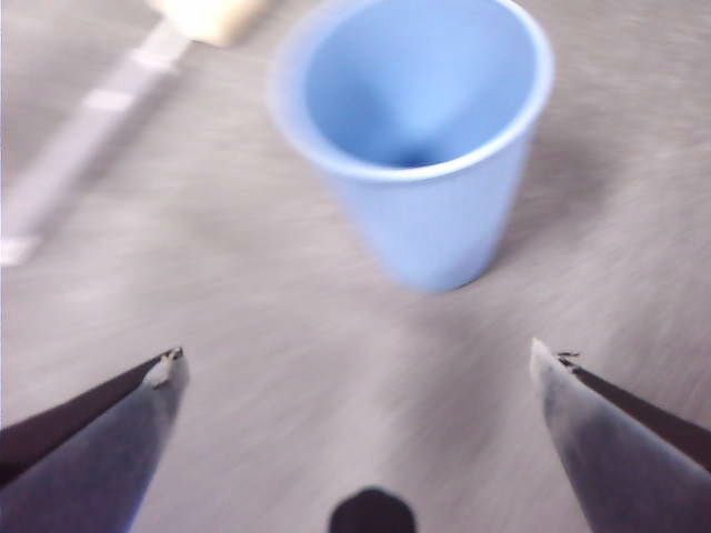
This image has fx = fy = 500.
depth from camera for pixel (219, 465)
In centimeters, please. 9.6cm.
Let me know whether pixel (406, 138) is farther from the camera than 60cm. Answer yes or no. No.
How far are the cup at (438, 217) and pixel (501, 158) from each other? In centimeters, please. 2.9cm.
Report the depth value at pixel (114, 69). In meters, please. 0.358m.
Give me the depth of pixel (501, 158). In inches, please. 5.7in.
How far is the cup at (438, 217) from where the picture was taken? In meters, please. 0.165m.
